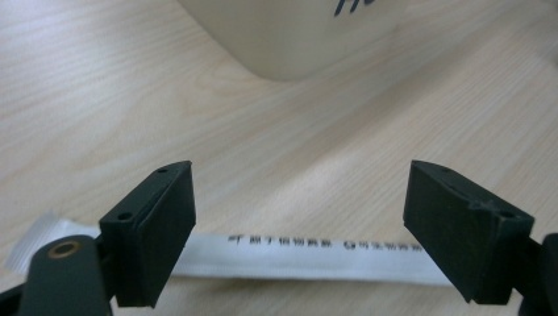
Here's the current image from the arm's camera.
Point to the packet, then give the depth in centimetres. (309, 254), 12.5 cm
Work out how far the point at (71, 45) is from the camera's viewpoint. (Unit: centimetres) 17.8 cm
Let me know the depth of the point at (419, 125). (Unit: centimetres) 17.3 cm
